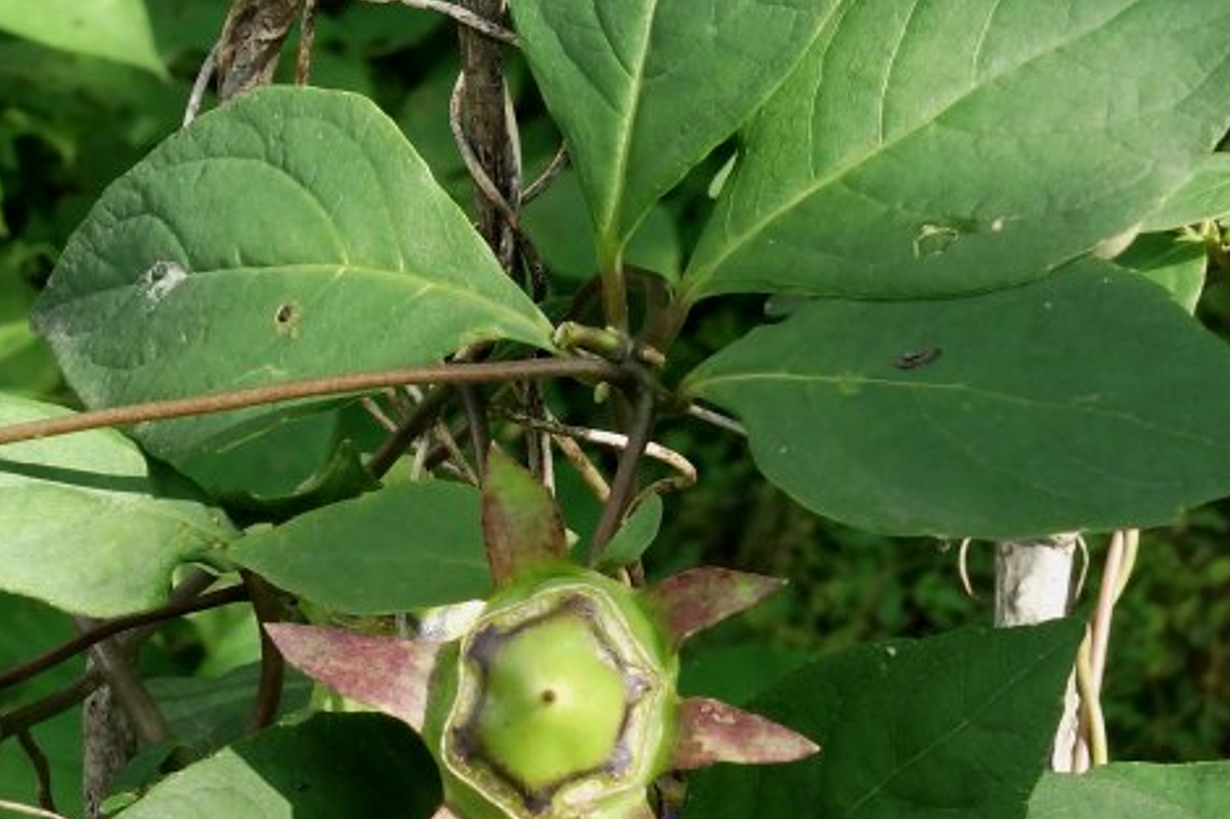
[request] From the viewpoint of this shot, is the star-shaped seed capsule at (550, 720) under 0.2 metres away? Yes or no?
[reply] no
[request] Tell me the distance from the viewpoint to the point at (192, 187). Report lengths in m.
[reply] In camera coordinates, the point at (192, 187) has a depth of 0.35 metres.
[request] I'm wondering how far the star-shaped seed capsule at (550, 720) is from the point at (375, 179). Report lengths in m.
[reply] In the real scene, the point at (375, 179) and the star-shaped seed capsule at (550, 720) are separated by 0.07 metres, point to point.
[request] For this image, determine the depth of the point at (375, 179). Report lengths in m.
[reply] Relative to the camera, the point at (375, 179) sits at a depth of 0.34 metres.
